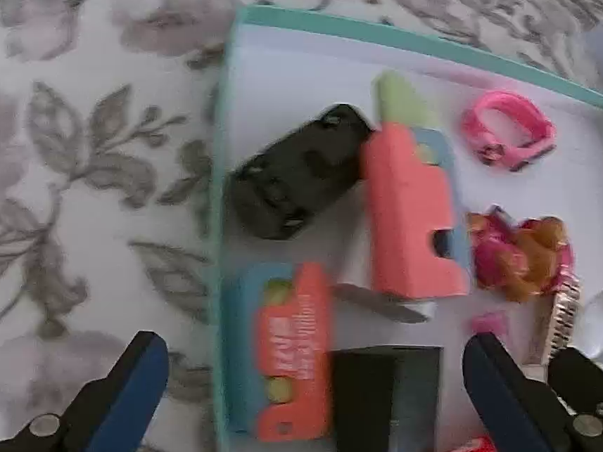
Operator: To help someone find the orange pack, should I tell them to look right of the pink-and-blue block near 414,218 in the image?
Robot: No.
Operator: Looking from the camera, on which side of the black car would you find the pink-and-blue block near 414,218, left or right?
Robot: Right.
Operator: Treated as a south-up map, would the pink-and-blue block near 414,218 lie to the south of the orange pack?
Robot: Yes.
